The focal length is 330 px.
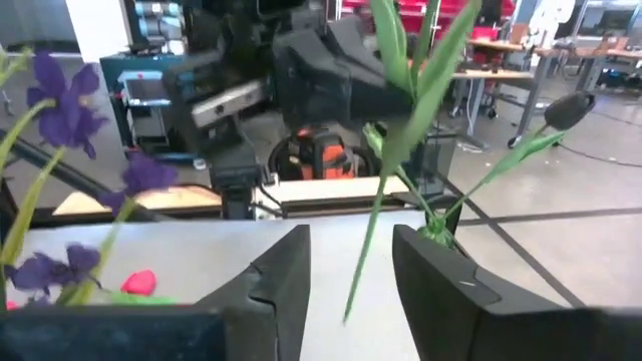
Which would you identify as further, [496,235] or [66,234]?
[496,235]

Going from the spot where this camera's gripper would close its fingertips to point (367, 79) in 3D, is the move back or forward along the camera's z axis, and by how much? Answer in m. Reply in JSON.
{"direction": "forward", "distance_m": 0.071}

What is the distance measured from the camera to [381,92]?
179mm

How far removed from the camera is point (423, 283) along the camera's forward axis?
7.9cm

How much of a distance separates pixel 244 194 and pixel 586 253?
88.18 inches

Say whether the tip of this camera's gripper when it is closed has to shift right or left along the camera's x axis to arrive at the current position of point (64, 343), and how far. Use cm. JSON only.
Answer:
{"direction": "left", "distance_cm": 4.0}

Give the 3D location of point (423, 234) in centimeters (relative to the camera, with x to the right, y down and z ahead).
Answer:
(16.4, 8.3, 52.3)

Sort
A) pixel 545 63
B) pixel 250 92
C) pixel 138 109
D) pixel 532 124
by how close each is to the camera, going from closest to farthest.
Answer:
pixel 250 92 < pixel 138 109 < pixel 545 63 < pixel 532 124

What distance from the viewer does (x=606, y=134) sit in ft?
13.347

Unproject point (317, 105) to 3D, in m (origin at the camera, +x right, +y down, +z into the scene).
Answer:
(-0.003, -0.048, 0.201)

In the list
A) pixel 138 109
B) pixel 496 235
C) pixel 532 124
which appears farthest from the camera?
pixel 532 124

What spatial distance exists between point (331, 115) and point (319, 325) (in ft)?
1.050

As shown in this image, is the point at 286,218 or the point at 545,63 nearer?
the point at 286,218

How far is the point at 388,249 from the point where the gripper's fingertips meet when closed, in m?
0.476

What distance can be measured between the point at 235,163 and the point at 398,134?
0.387 metres

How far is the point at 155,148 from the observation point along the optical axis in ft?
8.684

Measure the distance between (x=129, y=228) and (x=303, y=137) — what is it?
1.357 m

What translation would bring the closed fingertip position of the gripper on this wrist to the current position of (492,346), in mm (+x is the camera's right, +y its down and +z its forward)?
(18, 9, -55)

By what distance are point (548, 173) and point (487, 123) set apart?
4.762 ft

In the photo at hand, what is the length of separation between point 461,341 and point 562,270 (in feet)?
7.269

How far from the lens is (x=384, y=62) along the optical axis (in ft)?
0.586

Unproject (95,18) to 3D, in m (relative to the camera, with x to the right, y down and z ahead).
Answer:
(-2.474, -1.792, 3.492)

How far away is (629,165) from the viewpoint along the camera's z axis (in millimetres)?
3188

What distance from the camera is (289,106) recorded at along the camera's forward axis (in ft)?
0.657

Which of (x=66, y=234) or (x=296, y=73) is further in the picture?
(x=66, y=234)

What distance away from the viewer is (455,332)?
0.065m

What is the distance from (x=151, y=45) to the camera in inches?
96.76
